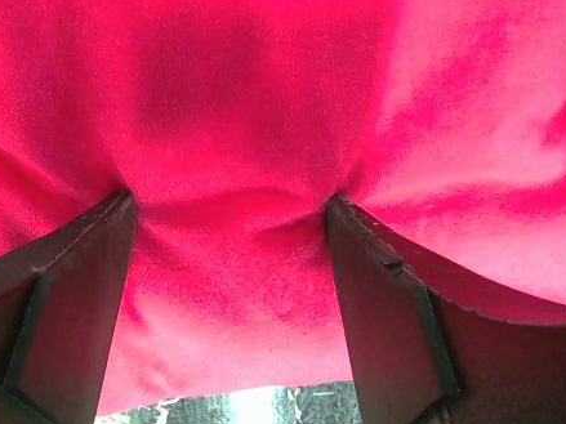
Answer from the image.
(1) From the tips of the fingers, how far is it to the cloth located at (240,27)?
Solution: I estimate 5 cm.
